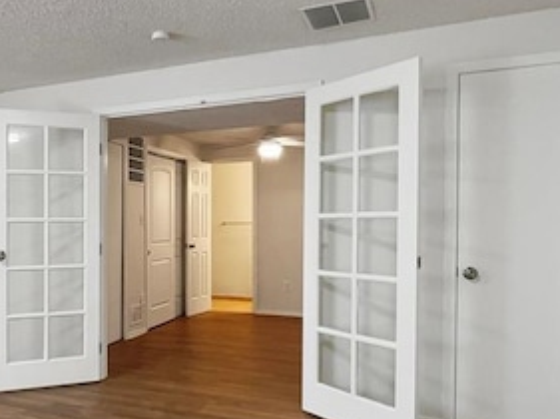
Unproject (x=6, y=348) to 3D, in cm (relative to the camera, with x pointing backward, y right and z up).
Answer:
(-351, -198, -100)

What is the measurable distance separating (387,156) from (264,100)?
1.02m

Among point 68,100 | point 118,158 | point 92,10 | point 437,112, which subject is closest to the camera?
point 92,10

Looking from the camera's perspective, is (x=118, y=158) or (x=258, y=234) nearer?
(x=118, y=158)

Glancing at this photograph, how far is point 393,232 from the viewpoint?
3.26 metres

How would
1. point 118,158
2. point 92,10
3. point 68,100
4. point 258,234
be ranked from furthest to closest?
point 258,234
point 118,158
point 68,100
point 92,10

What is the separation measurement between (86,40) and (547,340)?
10.2ft

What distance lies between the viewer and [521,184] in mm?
3256

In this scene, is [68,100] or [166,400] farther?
[68,100]

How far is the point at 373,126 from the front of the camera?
11.0 feet

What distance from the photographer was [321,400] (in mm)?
3300

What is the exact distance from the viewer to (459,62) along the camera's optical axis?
11.1 feet

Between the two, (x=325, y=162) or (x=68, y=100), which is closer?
(x=325, y=162)

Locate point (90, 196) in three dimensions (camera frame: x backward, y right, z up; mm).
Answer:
(-3916, -1441, 93)

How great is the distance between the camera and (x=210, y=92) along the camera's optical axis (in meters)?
3.87

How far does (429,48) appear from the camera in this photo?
3.45 meters

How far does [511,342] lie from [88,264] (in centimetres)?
279

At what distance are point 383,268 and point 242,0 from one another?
1.63 meters

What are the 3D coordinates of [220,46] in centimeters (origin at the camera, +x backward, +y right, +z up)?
(-358, -42, 100)

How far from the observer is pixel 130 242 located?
573cm

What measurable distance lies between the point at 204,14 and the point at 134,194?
3213mm

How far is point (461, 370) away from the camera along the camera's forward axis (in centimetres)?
326

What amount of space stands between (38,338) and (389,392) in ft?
8.12
